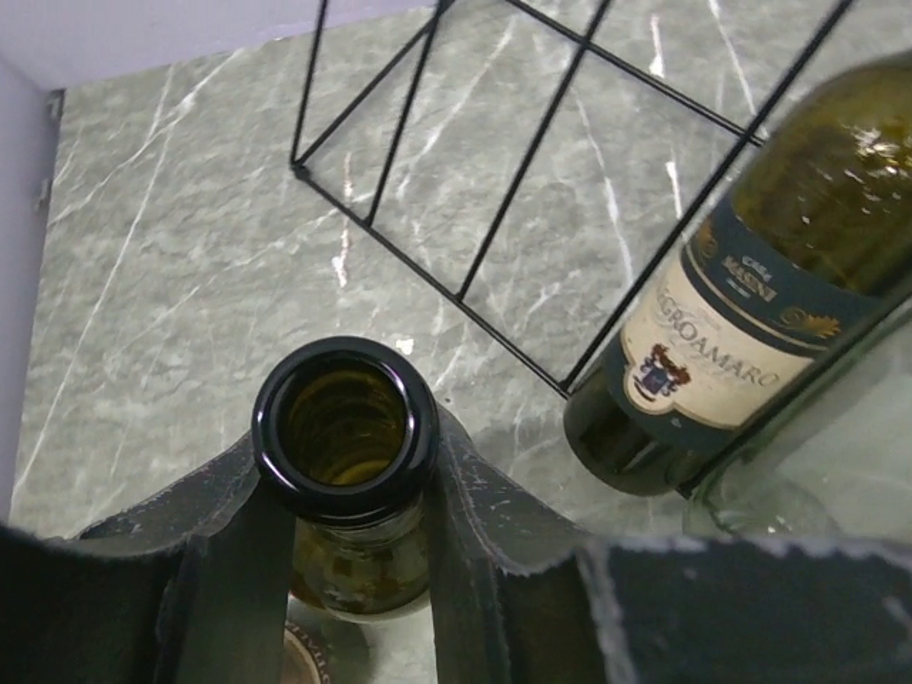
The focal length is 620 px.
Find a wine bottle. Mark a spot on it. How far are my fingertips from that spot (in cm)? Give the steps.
Where the fingertips would meet: pixel (366, 418), depth ≈ 14.9 cm
Wine bottle: pixel (857, 198), depth ≈ 20.4 cm
Forward = object depth − fingertip depth = 20.4 − 14.9 = 5.5 cm
Right of the fingertips ≈ 16.3 cm
Down from the fingertips ≈ -6.7 cm
Straight-line distance = √(forward² + right² + down²) = √(5.5² + 16.3² + (-6.7)²) = 18.5 cm
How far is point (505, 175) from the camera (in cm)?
42.5
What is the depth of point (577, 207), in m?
0.405
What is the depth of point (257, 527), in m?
0.077
